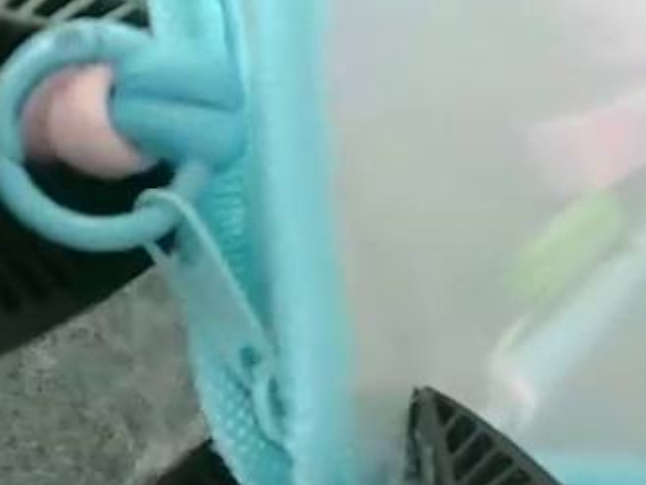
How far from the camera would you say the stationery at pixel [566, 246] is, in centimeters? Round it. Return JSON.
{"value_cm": 23}

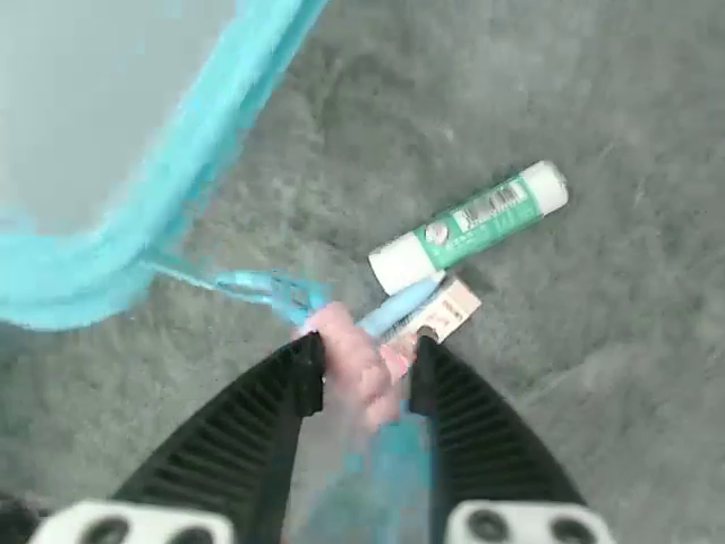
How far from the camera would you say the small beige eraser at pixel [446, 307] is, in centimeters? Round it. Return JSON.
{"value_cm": 22}

